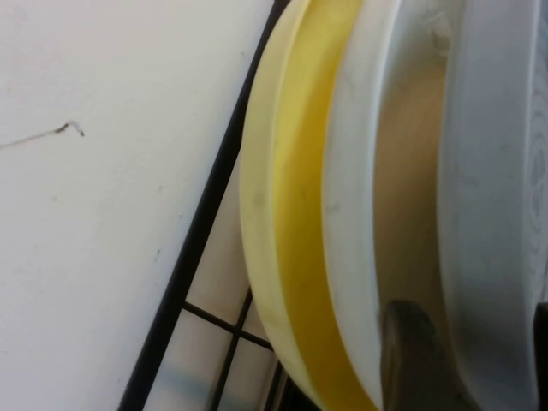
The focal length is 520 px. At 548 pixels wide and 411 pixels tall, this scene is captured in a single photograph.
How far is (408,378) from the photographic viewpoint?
0.082 meters

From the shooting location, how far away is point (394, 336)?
96 millimetres

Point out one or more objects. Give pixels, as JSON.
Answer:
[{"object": "plate", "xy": [492, 171]}]

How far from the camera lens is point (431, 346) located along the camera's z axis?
0.304 feet

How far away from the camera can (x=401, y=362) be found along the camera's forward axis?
8.7 centimetres
